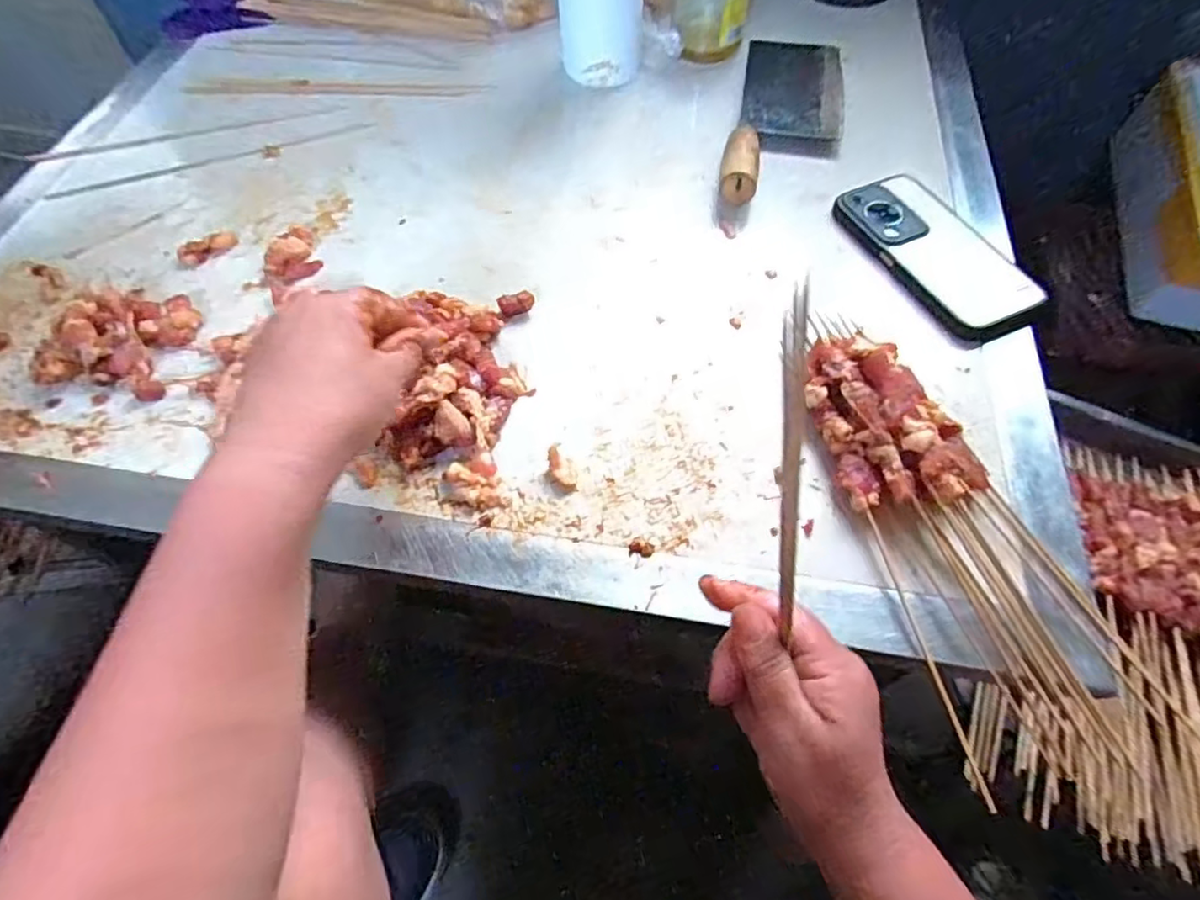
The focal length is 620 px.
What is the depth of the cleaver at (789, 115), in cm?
58.4
